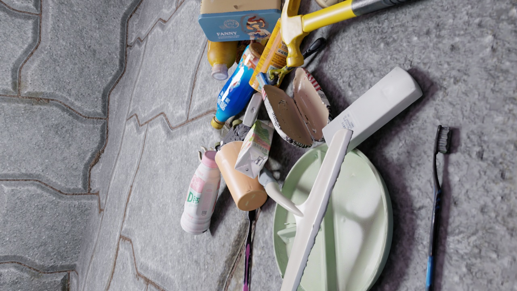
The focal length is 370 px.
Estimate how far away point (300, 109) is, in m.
0.56
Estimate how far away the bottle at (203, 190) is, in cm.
80.6
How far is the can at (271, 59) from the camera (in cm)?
70.5
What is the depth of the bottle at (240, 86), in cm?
81.4
